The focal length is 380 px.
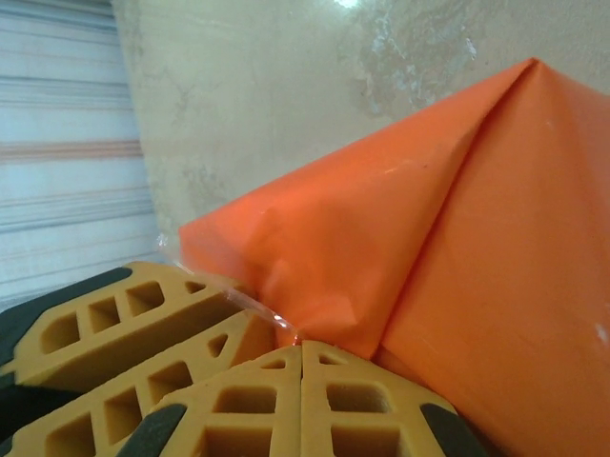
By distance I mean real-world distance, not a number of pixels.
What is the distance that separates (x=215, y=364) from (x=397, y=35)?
220 millimetres

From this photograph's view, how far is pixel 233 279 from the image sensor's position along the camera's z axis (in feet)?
0.377

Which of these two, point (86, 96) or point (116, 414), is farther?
point (86, 96)

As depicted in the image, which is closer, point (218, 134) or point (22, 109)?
point (218, 134)

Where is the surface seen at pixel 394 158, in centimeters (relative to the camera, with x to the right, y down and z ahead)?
(1.6, -1.2, 6.7)

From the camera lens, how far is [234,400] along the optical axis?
0.240ft

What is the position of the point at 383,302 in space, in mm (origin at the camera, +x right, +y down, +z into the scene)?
(15, 14, 71)

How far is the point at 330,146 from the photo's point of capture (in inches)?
11.47

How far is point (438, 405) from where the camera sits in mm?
63

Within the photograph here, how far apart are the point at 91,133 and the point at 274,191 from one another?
65.7 cm

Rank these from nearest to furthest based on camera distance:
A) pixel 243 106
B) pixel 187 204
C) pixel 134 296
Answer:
pixel 134 296, pixel 243 106, pixel 187 204

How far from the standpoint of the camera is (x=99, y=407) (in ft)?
0.288

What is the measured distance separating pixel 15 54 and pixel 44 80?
0.156 ft

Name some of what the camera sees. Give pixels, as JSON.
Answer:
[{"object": "clear tape strip", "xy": [253, 305]}]

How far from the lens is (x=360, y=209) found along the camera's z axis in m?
0.072

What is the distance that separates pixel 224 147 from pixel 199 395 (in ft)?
1.236

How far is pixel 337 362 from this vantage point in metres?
0.081

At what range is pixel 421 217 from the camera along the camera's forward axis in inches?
2.47
